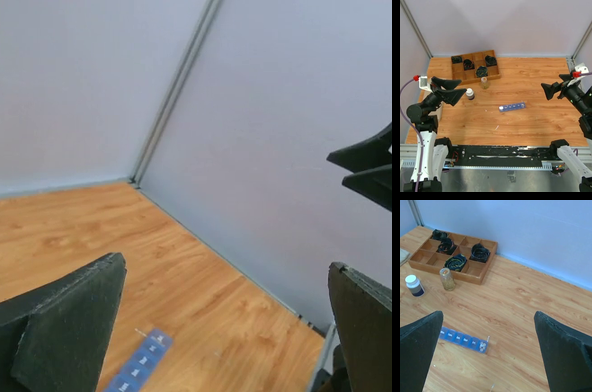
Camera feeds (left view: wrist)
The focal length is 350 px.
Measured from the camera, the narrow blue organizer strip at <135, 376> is 0.51 m away.
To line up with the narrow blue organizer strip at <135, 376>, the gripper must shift left.
